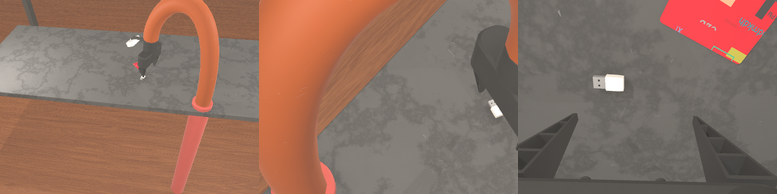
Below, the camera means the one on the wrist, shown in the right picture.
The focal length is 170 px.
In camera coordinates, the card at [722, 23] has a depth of 5.7 in.
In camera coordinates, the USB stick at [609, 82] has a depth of 6.4 in.
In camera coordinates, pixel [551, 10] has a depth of 5.5 in.
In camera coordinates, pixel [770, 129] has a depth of 8.0 in.
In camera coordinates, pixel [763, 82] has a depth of 6.8 in.
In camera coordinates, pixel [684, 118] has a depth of 7.6 in.
